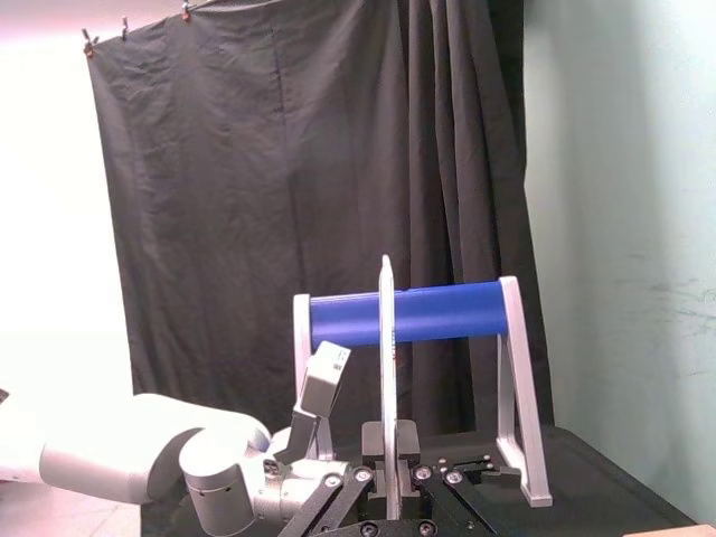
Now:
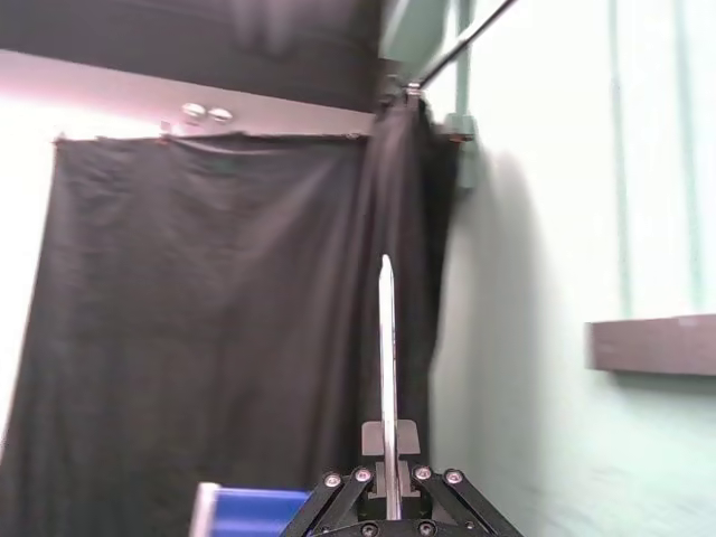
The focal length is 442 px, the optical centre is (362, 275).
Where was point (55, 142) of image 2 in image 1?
[86, 50]
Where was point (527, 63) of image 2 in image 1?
out of view
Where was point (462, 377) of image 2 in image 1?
[559, 199]
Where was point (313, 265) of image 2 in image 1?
[372, 109]
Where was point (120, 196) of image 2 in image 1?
[161, 87]
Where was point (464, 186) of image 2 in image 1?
out of view
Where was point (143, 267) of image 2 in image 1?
[202, 154]
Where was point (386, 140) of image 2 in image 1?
out of view
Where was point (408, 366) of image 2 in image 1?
[497, 178]
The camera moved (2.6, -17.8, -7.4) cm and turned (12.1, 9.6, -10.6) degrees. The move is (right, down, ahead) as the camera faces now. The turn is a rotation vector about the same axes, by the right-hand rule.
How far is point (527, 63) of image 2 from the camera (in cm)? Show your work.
Match in image 1: out of view, so can't triangulate
Estimated depth ≈ 117.9 cm
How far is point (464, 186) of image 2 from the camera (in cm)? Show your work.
Match in image 1: out of view, so can't triangulate
Estimated depth ≈ 143.8 cm
